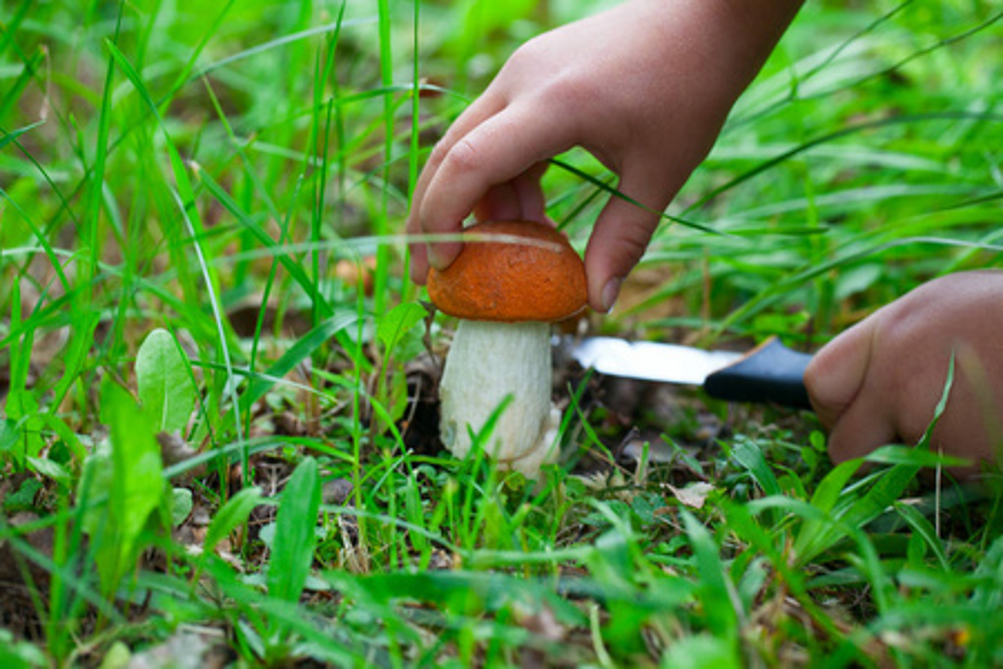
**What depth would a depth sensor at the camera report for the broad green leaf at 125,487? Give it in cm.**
34.4 cm

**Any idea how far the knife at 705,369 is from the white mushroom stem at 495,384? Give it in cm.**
10.6 cm

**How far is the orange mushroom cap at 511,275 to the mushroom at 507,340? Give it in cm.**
3.4 cm

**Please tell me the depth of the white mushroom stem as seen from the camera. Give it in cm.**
46.5 cm

